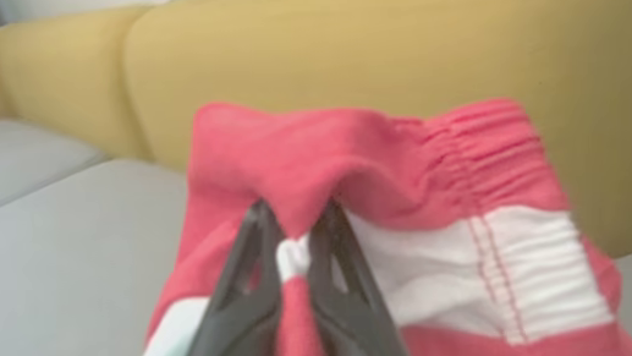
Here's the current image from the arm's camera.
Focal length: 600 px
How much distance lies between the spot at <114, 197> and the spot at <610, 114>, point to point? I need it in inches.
36.2 in
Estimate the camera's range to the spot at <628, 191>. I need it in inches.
31.8 in
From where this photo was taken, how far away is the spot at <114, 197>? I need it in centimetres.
122.1 cm
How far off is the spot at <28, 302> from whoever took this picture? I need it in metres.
0.886 m
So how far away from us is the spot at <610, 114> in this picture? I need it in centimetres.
74.2 cm
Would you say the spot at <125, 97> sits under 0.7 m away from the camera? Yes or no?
no
